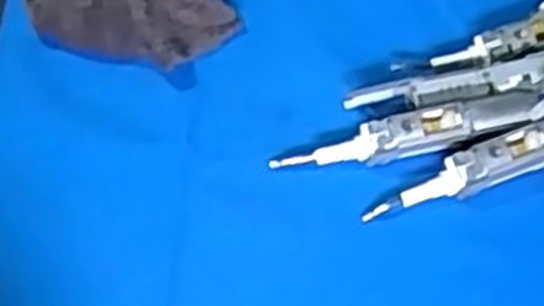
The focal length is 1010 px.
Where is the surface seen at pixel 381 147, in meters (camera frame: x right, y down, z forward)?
(0.048, -0.002, 0.445)

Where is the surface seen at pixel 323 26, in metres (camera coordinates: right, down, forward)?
(0.026, -0.064, 0.510)

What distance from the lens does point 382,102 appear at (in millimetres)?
464

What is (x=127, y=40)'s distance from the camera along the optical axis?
492 mm

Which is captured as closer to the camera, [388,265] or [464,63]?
[388,265]

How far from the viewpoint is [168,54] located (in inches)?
18.83

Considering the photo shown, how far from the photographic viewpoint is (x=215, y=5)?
50.2cm

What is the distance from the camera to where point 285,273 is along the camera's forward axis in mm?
421

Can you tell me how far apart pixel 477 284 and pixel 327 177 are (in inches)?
3.23

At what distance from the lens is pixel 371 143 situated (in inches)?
17.57

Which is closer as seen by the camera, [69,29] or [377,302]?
[377,302]

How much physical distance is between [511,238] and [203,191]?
0.135 m

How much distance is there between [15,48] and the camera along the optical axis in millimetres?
511

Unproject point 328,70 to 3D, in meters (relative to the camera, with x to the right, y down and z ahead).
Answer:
(0.027, -0.040, 0.491)

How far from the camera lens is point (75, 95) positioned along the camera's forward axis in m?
0.487

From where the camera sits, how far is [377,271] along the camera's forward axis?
418 millimetres

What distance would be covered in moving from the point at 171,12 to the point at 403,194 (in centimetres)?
14.6

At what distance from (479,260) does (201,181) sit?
0.126 metres

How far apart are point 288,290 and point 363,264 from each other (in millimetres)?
33

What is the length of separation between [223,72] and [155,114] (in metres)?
0.042

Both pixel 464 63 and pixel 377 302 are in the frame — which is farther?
pixel 464 63
